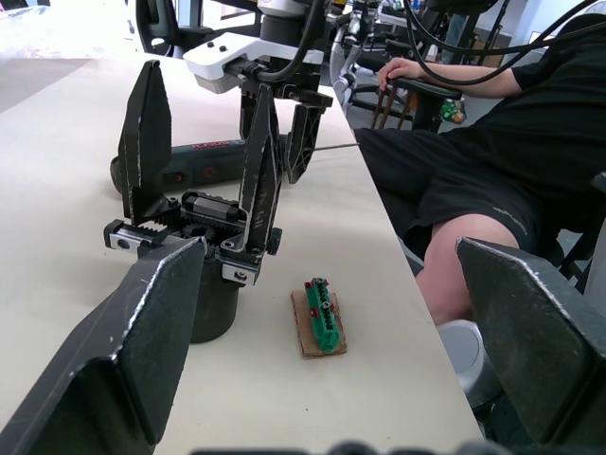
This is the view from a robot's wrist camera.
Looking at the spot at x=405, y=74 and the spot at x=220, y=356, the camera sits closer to the spot at x=220, y=356.
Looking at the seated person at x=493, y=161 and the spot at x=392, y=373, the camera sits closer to the spot at x=392, y=373.
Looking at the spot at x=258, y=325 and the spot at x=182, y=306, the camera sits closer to the spot at x=182, y=306.
